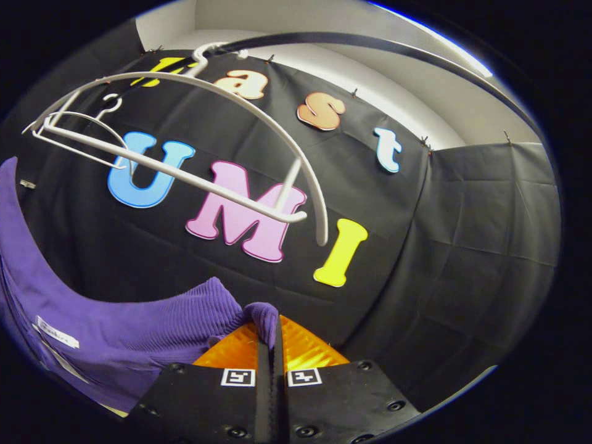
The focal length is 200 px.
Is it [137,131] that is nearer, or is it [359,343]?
[137,131]

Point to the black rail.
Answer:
[380, 44]

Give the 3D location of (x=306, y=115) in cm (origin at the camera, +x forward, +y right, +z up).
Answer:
(69.9, 5.7, 48.9)

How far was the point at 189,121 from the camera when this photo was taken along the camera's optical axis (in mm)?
552

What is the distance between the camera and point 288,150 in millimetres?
670

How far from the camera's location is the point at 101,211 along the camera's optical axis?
1.441 ft

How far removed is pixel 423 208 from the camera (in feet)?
2.88

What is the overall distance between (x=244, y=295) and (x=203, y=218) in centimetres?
31.9

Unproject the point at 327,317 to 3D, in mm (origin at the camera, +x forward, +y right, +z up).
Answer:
(711, 141, -437)

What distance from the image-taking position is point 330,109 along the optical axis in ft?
2.43

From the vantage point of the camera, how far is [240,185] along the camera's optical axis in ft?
2.00

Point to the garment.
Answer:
[119,327]

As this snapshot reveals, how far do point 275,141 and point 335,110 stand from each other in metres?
0.36

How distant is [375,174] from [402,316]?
0.72 metres

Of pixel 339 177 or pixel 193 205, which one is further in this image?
pixel 339 177

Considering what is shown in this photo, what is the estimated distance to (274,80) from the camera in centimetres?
67.2

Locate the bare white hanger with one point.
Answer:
[193,142]

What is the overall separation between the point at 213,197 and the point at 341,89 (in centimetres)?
89.3

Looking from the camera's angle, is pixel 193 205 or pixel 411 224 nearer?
pixel 193 205

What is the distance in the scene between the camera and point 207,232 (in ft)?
1.86
